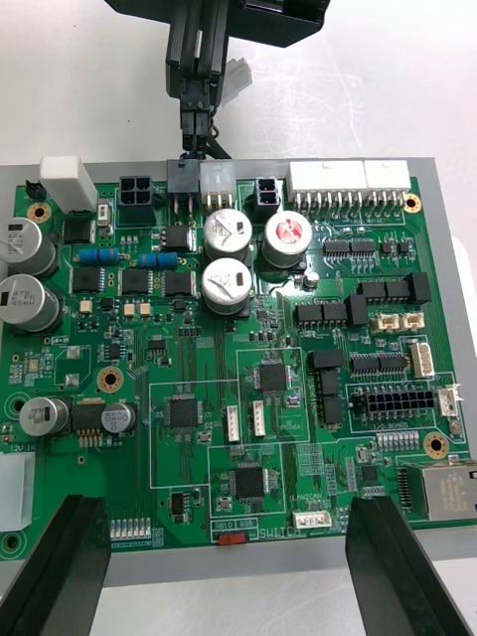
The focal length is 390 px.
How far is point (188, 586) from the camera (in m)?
0.266
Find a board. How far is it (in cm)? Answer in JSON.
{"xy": [181, 374], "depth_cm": 14.4}
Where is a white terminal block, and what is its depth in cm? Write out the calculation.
Position in the image: (69, 184)
Edges: (43, 185), (93, 183)
Size in pixels = sqrt((93 - 43)^2 + (185 - 183)^2) = 50 px
Real size: about 1.8 cm
Distance = focal length * real size / size in pixels = 390 * 1.8 / 50 = 14.0 cm
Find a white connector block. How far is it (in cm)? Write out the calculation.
Position in the image: (219, 184)
Edges: (201, 184), (236, 184)
Size in pixels = 236 - 201 = 35 px
Real size: about 1.4 cm
Distance = focal length * real size / size in pixels = 390 * 1.4 / 35 = 15.6 cm
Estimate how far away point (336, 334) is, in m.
0.151
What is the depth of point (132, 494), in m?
0.134
